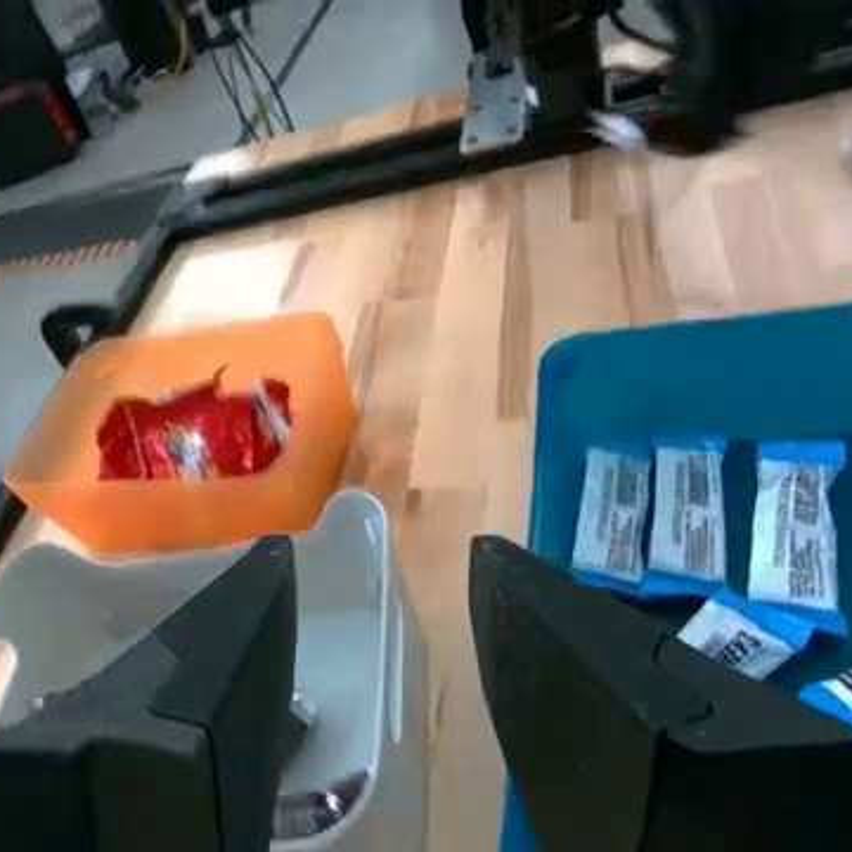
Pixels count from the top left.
Is the blue tray at (824, 370) less than 40 centimetres from the gripper's fingertips?
(A) Yes (B) No

(A)

Fingertips to the shiny red candy packet: how far?
(A) 32.3 centimetres (B) 62.7 centimetres

(A)

How far left or right of the fingertips is the orange tray at (121, 517)?
(A) 11.5 centimetres to the right (B) 11.5 centimetres to the left

(B)

Quick check: fingertips to the orange tray at (121, 517), along the approach axis, how far?
(A) 27.7 centimetres (B) 46.1 centimetres (C) 16.7 centimetres (D) 10.0 centimetres

(A)

